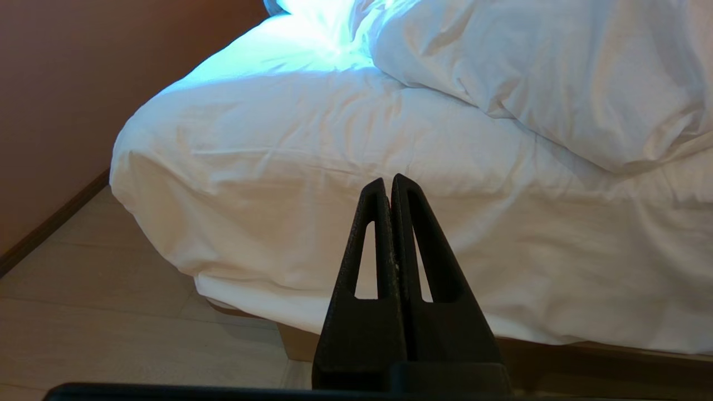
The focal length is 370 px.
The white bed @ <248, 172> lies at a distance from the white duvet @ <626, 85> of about 16 in.
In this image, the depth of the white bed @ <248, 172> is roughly 17 in.
